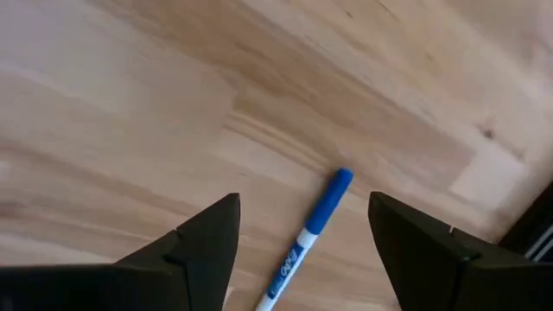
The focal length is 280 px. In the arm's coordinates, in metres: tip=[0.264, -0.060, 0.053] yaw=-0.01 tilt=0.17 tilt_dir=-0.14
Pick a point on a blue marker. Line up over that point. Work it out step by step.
Blue marker: pixel (313, 226)
Going straight down, the gripper lands at: (279, 145)
Error right in the image ≈ 0.024 m
Error up in the image ≈ -0.060 m
Image right, in the arm's axes = (cos(yaw), sin(yaw)) = (cos(-0.01), sin(-0.01)) = (1.000, -0.010)
Image up, in the arm's axes = (-sin(yaw), cos(yaw)) = (0.010, 1.000)
Move = error right × image right + error up × image up = 0.024 × (1.000, -0.010) + (-0.060) × (0.010, 1.000) = (0.023, -0.060) m
Target = tip + move = (0.264, -0.060) + (0.023, -0.060) = (0.287, -0.120) m
Distance to move = √(0.023² + (-0.060)²) = 0.064 m
Lined up to begin with (within 0.02 m)? 0.064 ≥ 0.02, so no
